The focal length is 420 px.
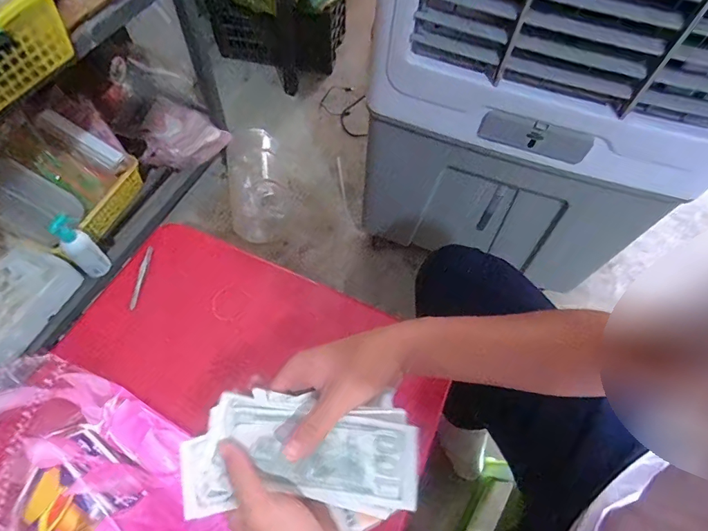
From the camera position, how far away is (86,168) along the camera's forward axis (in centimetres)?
96.7

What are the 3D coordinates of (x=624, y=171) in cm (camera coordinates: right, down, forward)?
(44.5, -15.5, 69.1)

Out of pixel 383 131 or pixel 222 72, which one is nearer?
pixel 383 131

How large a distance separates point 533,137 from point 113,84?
919 mm

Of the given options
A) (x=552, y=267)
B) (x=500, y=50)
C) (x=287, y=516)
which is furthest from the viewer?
(x=552, y=267)

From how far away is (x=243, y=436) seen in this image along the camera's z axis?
1.118ft

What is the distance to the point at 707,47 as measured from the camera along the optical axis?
53.4 cm

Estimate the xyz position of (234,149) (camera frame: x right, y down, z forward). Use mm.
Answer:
(-348, -338, 1227)

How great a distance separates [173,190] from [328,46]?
701 mm

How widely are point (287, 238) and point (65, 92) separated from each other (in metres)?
0.59

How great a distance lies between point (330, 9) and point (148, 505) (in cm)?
141.9

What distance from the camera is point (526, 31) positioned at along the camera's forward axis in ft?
1.84

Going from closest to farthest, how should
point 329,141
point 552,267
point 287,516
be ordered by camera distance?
1. point 287,516
2. point 552,267
3. point 329,141

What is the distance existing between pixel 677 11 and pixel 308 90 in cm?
108.4

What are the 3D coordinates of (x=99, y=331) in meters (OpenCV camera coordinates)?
(-0.297, 0.077, 0.490)

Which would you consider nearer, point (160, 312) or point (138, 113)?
point (160, 312)

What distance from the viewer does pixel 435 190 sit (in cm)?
90.5

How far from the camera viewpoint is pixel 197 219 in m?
1.23

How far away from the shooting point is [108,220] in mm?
1002

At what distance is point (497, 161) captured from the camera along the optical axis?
2.492 feet

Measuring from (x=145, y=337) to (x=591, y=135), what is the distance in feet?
2.27

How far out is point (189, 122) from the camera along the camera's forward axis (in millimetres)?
1132

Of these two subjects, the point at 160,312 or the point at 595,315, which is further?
the point at 160,312
